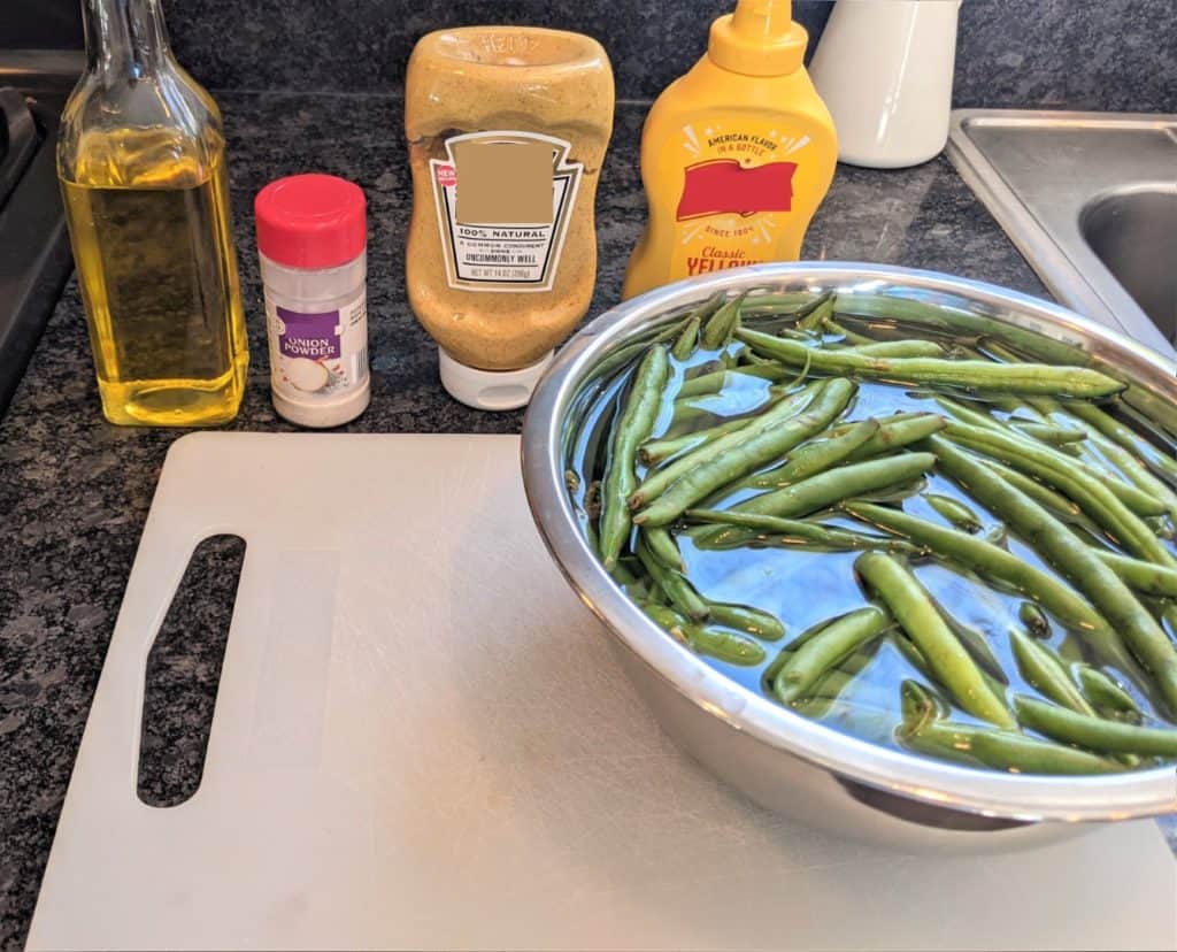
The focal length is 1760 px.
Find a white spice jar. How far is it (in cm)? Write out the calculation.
Location: (314, 297)
Endpoints: (309, 174), (324, 427)
Span in the image = sqrt((324 - 309)**2 + (427 - 174)**2) = 253 px
Physical span ~ 9.9 cm
Distance = focal length * physical span / span in the image = 1760 * 9.9 / 253 = 68.9 cm
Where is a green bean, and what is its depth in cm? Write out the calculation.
Location: (944, 370)
Endpoints: (736, 336), (1121, 389)
Span in the image = sqrt((1121 - 736)**2 + (389 - 336)**2) = 389 px
Physical span ~ 15.3 cm
Distance = focal length * physical span / span in the image = 1760 * 15.3 / 389 = 69.2 cm
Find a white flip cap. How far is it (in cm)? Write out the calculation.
Location: (491, 383)
Endpoints: (441, 382), (536, 384)
Span in the image = sqrt((536 - 441)**2 + (384 - 382)**2) = 95 px
Physical span ~ 4.1 cm
Distance = focal length * physical span / span in the image = 1760 * 4.1 / 95 = 76.0 cm
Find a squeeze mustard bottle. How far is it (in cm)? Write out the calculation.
Location: (504, 199)
Endpoints: (490, 407), (515, 30)
Span in the image = sqrt((515 - 490)**2 + (407 - 30)**2) = 378 px
Physical span ~ 15.0 cm
Distance = focal length * physical span / span in the image = 1760 * 15.0 / 378 = 69.8 cm
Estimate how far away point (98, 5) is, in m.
0.642
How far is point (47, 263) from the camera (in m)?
0.784
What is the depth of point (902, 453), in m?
0.658
